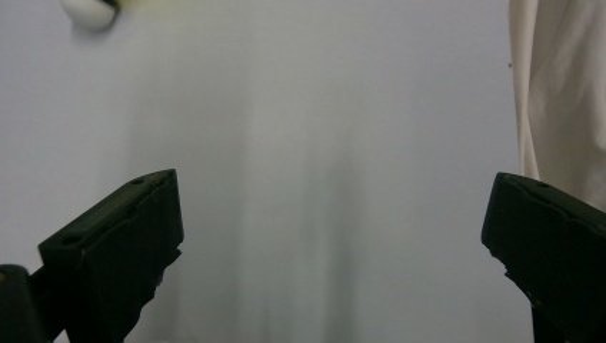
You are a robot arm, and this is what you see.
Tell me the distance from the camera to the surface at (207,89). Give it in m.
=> 0.194
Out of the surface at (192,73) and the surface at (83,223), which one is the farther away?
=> surface at (192,73)
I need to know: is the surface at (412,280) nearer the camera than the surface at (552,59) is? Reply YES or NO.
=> YES.
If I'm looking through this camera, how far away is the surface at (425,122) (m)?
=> 0.194
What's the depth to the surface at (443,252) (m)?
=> 0.184
